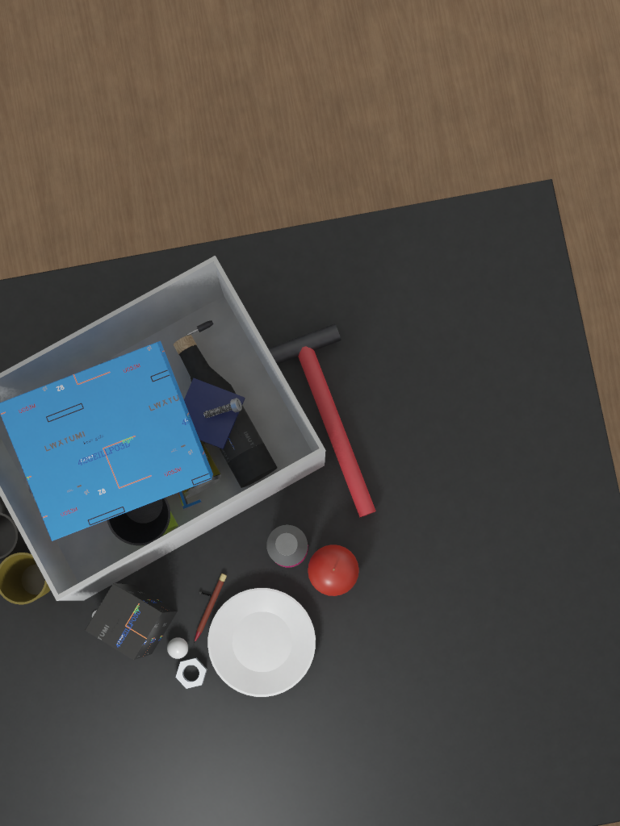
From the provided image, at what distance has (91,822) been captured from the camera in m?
2.03

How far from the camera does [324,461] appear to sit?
2.03m

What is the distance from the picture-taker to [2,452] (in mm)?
2039

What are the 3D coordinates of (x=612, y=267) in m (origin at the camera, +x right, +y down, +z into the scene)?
(0.641, -0.309, 3.029)

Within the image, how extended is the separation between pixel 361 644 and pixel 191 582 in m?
0.26

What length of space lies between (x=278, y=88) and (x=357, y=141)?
0.677ft

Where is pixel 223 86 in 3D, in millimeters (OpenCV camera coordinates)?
(-187, -705, 3084)

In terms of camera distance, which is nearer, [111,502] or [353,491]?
[111,502]

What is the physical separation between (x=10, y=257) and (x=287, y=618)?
4.304ft

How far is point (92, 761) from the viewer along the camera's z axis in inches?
80.22

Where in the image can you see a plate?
[261,642]

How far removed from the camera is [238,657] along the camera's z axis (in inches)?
80.78

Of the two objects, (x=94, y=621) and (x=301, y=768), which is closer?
(x=94, y=621)

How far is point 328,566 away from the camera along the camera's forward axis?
2006 millimetres

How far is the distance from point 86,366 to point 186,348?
149 millimetres

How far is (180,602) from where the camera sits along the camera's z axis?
81.35 inches

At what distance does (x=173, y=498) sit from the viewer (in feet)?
6.83

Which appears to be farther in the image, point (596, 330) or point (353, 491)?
point (596, 330)

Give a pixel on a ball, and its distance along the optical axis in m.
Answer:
(178, 648), 2.028 m
